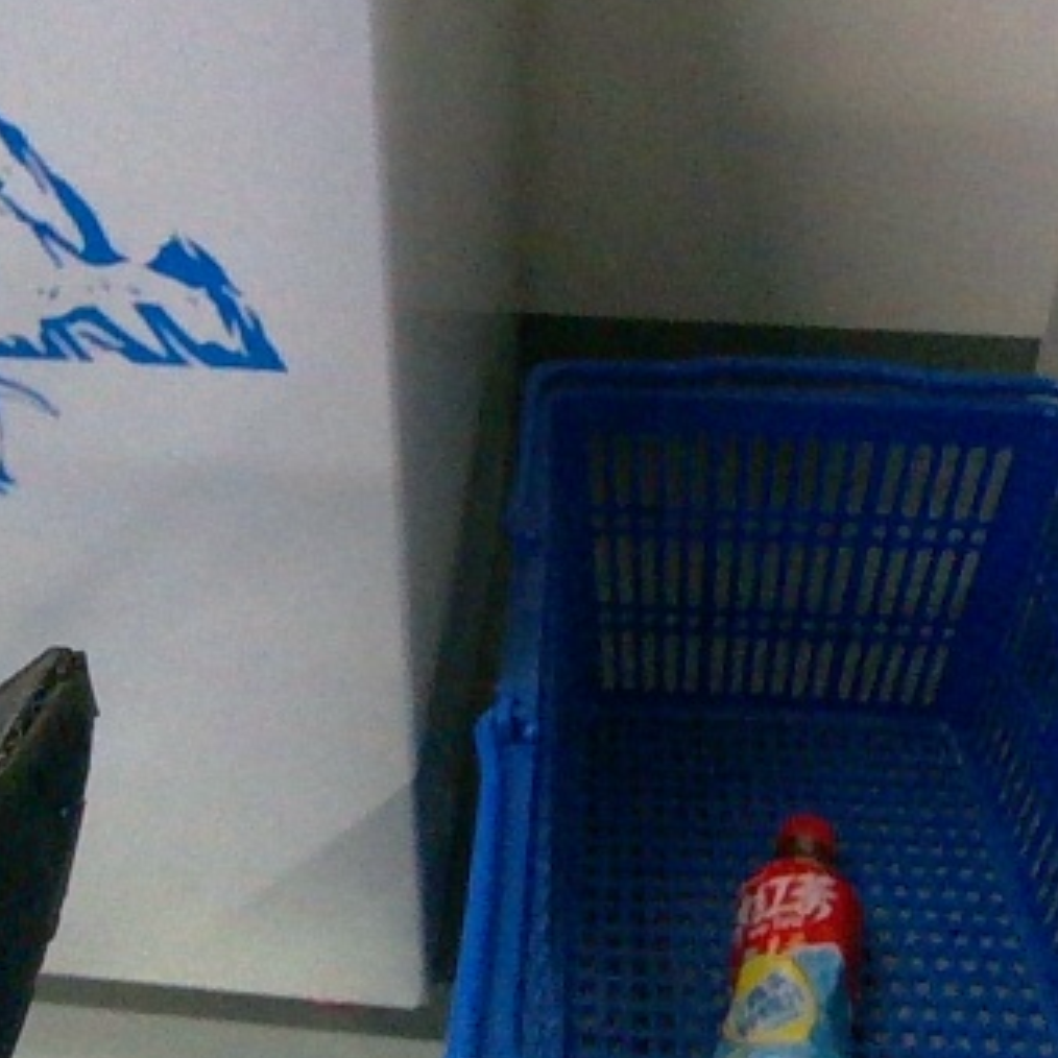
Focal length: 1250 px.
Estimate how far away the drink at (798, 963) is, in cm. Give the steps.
True span: about 6.5 cm
Endpoints: (734, 960), (860, 966)
Span in the image = sqrt((860 - 734)^2 + (966 - 960)^2) = 126 px
Distance from the camera = focal length * true span / span in the image = 1250 * 6.5 / 126 = 64.5 cm
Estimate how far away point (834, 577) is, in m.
0.798
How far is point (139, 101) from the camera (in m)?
0.365
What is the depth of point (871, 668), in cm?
82.9
